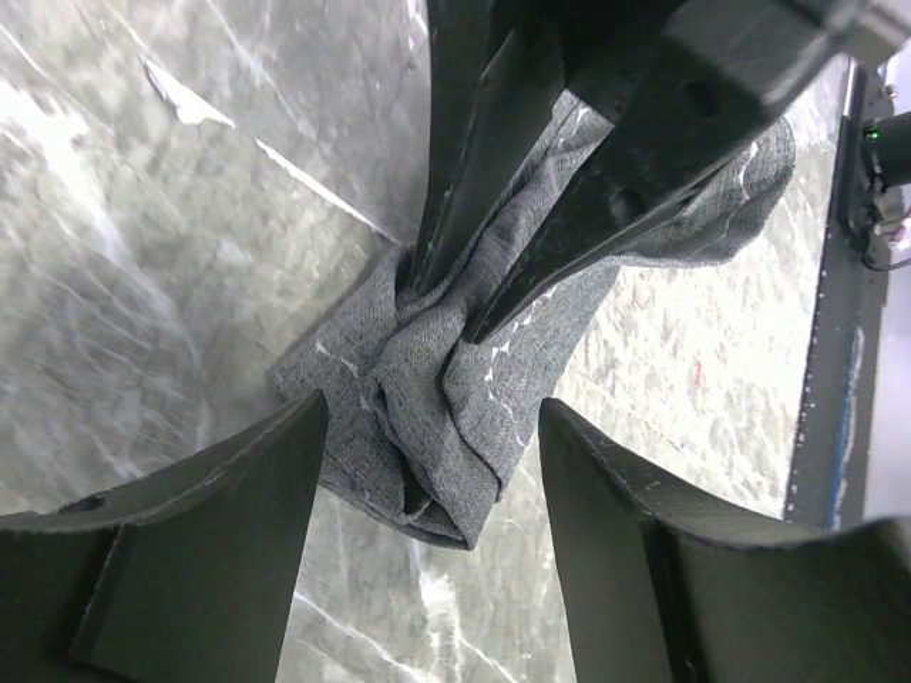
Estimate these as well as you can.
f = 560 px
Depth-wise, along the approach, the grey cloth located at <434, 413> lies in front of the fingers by 0.4 in.
